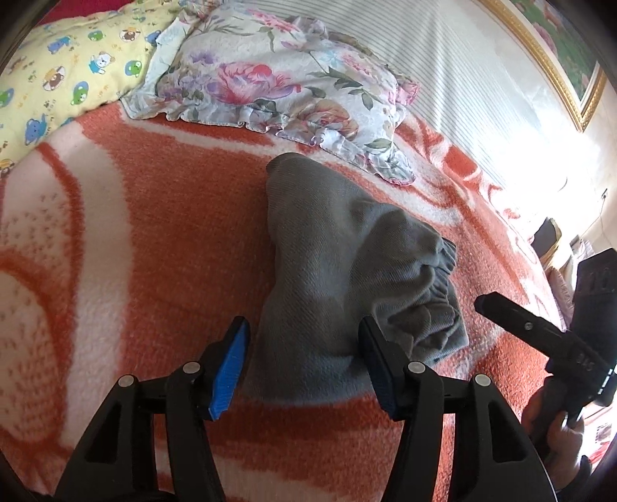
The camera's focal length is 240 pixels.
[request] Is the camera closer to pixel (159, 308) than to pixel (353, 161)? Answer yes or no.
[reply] yes
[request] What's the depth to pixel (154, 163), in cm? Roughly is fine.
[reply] 18 cm
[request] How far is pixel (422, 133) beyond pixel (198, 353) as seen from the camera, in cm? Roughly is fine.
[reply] 29 cm
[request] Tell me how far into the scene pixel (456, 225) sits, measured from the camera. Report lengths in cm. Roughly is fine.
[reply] 35 cm
